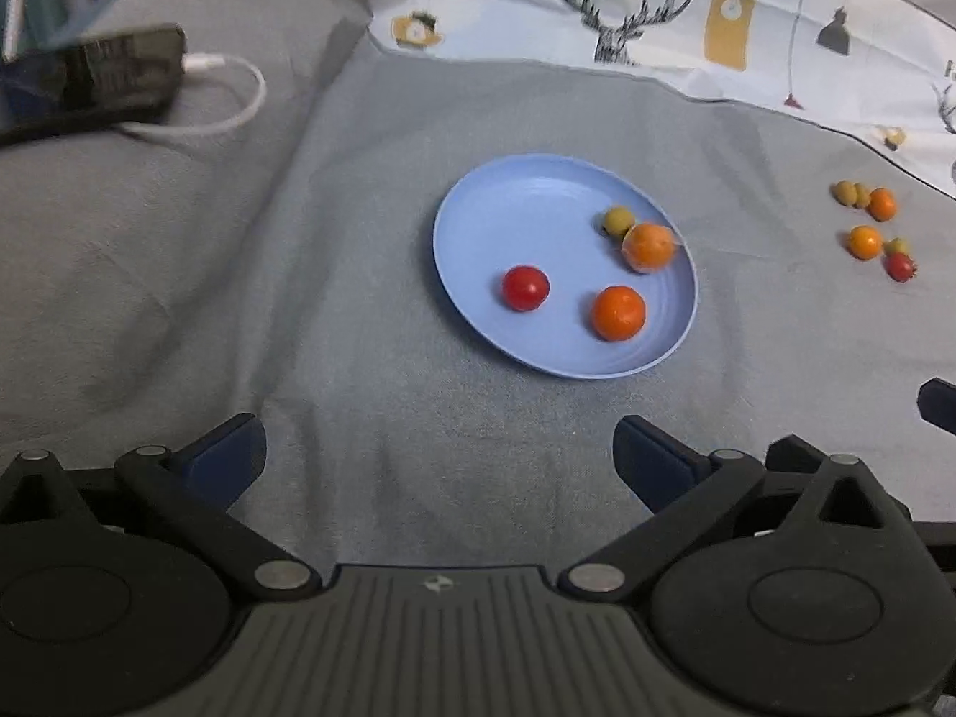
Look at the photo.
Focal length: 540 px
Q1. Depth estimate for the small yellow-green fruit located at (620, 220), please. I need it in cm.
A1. Its depth is about 39.0 centimetres.

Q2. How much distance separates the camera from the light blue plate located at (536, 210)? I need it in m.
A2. Close to 0.405 metres.

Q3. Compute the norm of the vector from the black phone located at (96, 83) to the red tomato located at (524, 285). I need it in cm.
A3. My estimate is 28.0 centimetres.

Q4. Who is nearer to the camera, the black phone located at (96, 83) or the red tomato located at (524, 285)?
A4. I'd say the black phone.

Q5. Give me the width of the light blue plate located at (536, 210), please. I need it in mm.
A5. Maybe 194 millimetres.

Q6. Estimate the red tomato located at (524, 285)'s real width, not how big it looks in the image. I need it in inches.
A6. About 1.2 inches.

